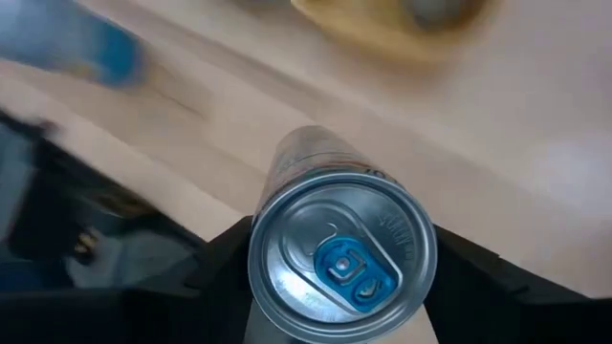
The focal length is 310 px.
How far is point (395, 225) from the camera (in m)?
0.08
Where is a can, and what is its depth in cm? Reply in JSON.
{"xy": [342, 252], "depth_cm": 8.3}
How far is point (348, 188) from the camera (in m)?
0.08
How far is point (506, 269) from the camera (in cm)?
6.8
